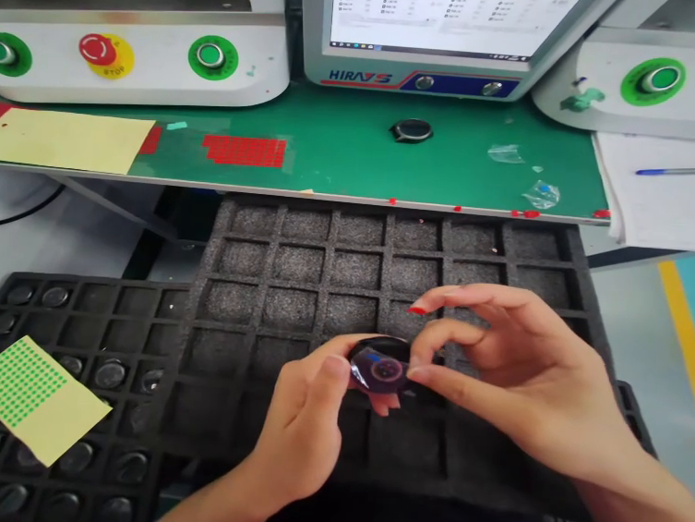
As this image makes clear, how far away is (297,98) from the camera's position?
0.371 metres

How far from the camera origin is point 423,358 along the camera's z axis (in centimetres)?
17.7

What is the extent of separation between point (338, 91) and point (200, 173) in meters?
0.246

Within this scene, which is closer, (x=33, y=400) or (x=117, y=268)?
(x=33, y=400)

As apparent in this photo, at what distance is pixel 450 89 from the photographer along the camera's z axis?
0.360 meters

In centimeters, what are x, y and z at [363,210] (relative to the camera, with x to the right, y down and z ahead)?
(1.8, -8.6, 37.4)

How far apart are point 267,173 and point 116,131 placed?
213mm

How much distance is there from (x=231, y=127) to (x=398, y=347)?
0.375 m

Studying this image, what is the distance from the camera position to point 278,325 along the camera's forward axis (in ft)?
1.092

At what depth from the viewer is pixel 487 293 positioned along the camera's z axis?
16.4cm

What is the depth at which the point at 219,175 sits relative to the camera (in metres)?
0.321

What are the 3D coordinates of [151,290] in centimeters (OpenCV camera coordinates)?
(-32.8, 6.5, 45.9)

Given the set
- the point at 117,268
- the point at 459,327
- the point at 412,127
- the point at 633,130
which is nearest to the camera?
the point at 459,327

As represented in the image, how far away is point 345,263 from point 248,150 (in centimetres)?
21.9

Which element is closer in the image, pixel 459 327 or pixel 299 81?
pixel 459 327

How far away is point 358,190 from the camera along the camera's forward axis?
0.334m

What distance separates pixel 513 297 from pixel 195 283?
0.983 feet

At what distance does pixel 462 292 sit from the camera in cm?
16.5

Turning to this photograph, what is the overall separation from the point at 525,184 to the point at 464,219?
3.06 inches

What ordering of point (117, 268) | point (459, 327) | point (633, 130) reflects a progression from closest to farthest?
1. point (459, 327)
2. point (633, 130)
3. point (117, 268)

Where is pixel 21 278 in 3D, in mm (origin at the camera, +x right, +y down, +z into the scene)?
(-571, 43, 446)

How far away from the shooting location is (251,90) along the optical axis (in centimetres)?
32.1

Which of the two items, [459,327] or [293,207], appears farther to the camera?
[293,207]
